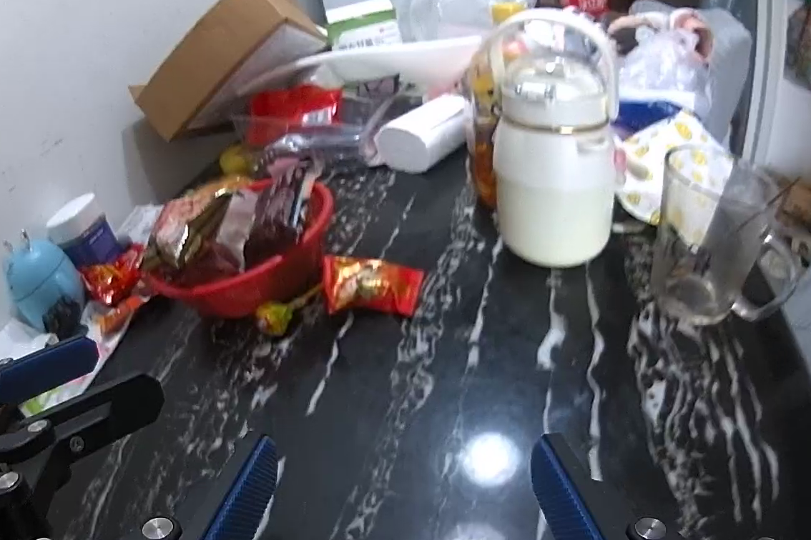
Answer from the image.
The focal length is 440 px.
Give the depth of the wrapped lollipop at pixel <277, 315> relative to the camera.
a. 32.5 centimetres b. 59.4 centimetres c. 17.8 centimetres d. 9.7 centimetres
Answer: a
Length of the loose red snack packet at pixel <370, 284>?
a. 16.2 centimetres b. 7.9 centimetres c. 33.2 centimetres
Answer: b
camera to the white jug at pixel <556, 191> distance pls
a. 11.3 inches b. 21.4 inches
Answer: a
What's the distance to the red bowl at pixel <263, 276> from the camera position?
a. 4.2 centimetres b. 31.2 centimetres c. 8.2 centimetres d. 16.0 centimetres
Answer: b
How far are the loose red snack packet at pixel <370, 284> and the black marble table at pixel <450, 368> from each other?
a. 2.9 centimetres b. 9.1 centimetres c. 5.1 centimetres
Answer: b
